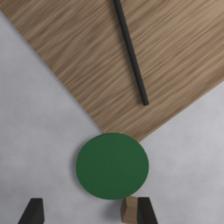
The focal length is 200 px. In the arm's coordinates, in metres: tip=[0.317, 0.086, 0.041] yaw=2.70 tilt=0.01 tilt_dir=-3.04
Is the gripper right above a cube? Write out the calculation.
Cube: at (129, 210)
Spot straight below the gripper: (94, 155)
Gap right in the picture ≈ 0.042 m
Gap up in the picture ≈ -0.064 m
Picture right, in the arm's axes = (cos(yaw), sin(yaw)) = (cos(2.70), sin(2.70)) = (-0.904, 0.427)
Picture up, in the arm's axes = (-sin(yaw), cos(yaw)) = (-0.427, -0.904)
Move = gap right × picture right + gap up × picture up = 0.042 × (-0.904, 0.427) + (-0.064) × (-0.427, -0.904) = (-0.011, 0.076) m
New position = tip + move = (0.317, 0.086) + (-0.011, 0.076) = (0.306, 0.162) m
Distance to move = √((-0.011)² + 0.076²) = 0.077 m
Lined up (within 0.02 m)? 0.077 ≥ 0.02, so no
